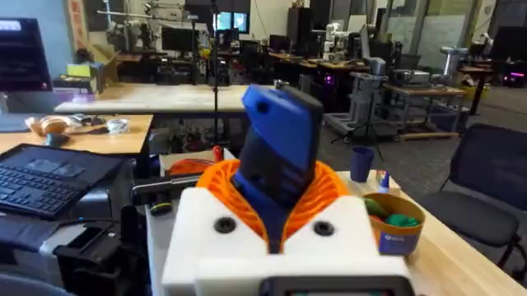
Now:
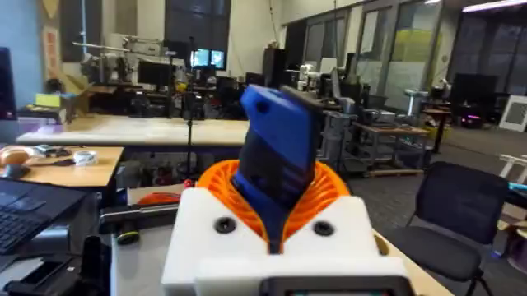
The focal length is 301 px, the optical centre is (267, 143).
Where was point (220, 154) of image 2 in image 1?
[246, 120]
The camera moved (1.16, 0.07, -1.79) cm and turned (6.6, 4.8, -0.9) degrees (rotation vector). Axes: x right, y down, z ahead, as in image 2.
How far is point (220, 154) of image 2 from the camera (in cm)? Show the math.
Same point in image 1: (246, 120)
Lens distortion: small
With the camera's turn undone = (246, 120) rotated by (-6.6, -4.8, 0.9) degrees = (221, 154)
Parallax in x = 221 - 220 = 1 px, too small to triangulate
Depth by eye ≈ 222.3 cm
